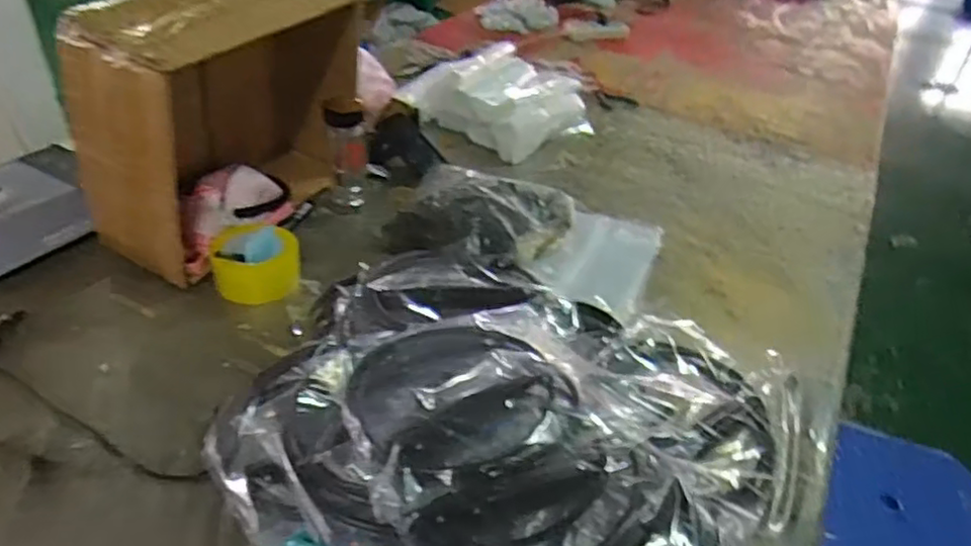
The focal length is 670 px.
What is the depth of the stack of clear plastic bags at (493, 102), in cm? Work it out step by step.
Edges: (396, 93), (591, 132)
True size ≈ 43.2 cm
Apparent size = √((591 − 396)² + (132 − 93)²) = 199 px
Distance = focal length × true size / apparent size = 670 × 43.2 / 199 = 145.4 cm
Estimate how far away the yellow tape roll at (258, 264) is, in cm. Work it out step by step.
Edges: (210, 264), (301, 264)
True size ≈ 13.1 cm
Apparent size = 301 − 210 = 91 px
Distance = focal length × true size / apparent size = 670 × 13.1 / 91 = 96.5 cm
